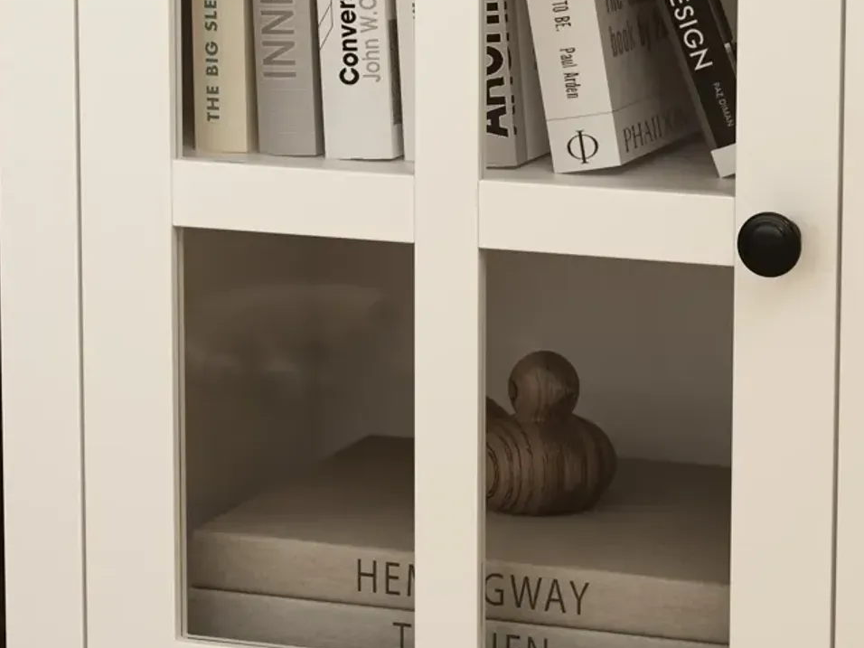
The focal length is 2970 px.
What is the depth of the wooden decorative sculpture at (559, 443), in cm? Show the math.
Edges: (548, 350), (548, 515)
Physical size ≈ 7.7 cm
Size in pixels = 515 - 350 = 165 px
Distance = focal length · physical size / size in pixels = 2970 · 7.7 / 165 = 138.6 cm
